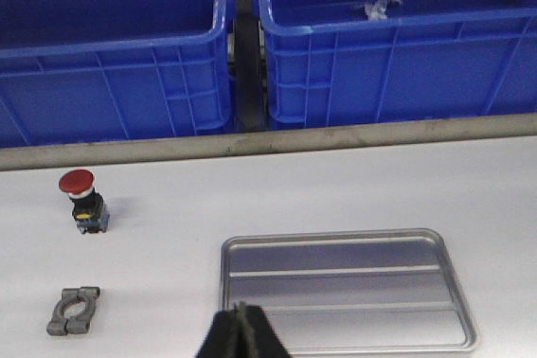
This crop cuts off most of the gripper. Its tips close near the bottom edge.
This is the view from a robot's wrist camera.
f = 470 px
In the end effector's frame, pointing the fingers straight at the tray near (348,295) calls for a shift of 11cm right and 17cm down.
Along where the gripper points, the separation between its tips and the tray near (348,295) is 31cm.
